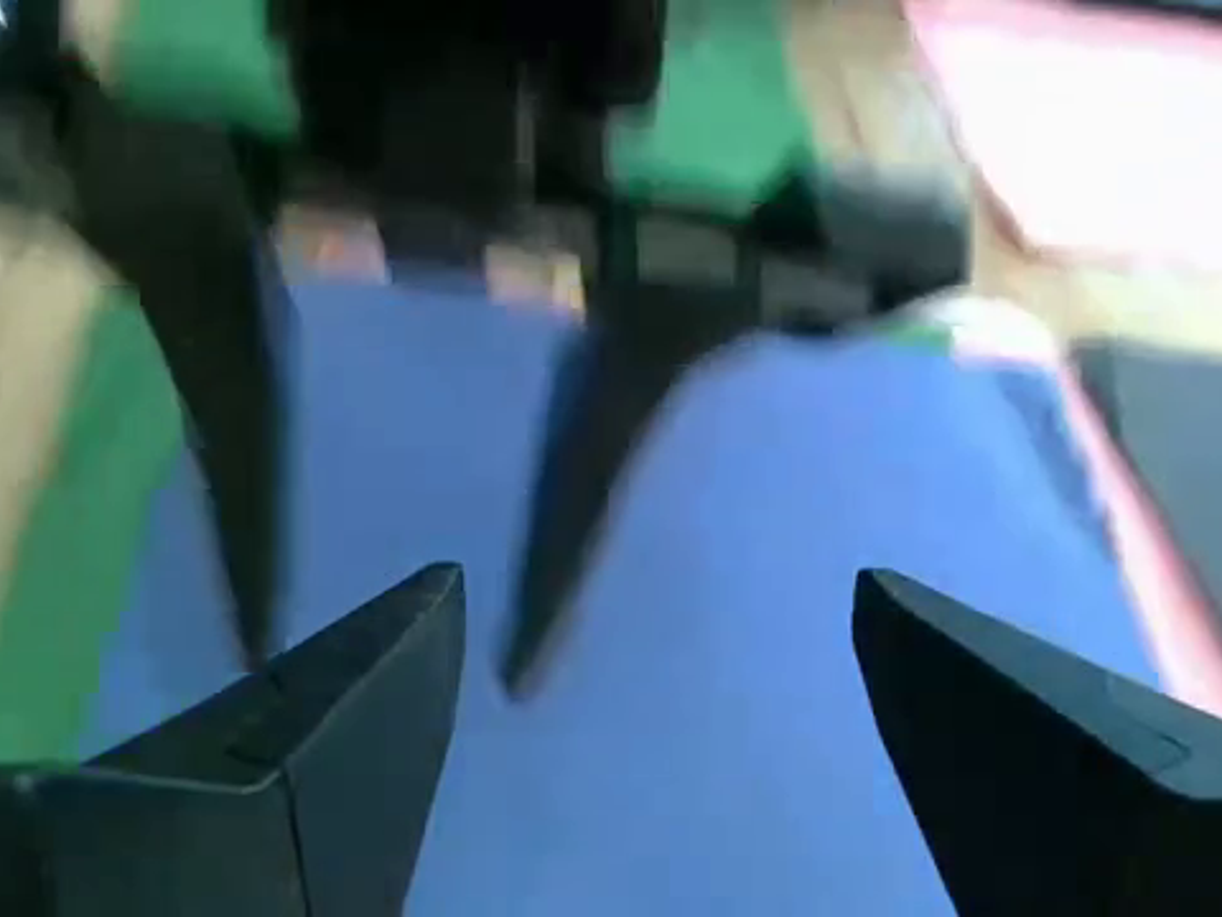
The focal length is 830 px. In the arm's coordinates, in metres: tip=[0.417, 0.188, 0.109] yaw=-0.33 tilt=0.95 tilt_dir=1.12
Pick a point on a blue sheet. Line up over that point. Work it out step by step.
Blue sheet: at (681, 790)
Spot straight below the gripper: (550, 793)
Gap right in the picture ≈ 0.034 m
Gap up in the picture ≈ 0.002 m
Picture right, in the arm's axes = (cos(yaw), sin(yaw)) = (cos(-0.33), sin(-0.33)) = (0.946, -0.324)
Picture up, in the arm's axes = (-sin(yaw), cos(yaw)) = (0.324, 0.946)
Move = gap right · picture right + gap up · picture up = 0.034 · (0.946, -0.324) + 0.002 · (0.324, 0.946) = (0.033, -0.009) m
New position = tip + move = (0.417, 0.188) + (0.033, -0.009) = (0.450, 0.179) m
Distance to move = √(0.033² + (-0.009)²) = 0.034 m
Lined up to begin with (within 0.02 m)? 0.034 ≥ 0.02, so no
